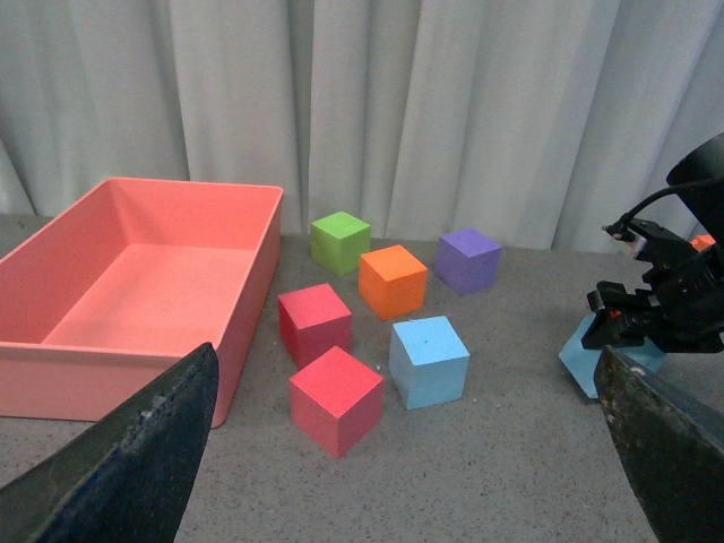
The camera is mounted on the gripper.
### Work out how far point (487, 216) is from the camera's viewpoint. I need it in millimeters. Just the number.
706

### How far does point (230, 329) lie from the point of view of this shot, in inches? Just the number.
15.4

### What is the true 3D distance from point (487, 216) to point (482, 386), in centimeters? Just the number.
32.2

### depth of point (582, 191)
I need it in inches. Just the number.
27.2

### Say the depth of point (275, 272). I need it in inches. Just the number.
24.8

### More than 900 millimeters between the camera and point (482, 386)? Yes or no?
no

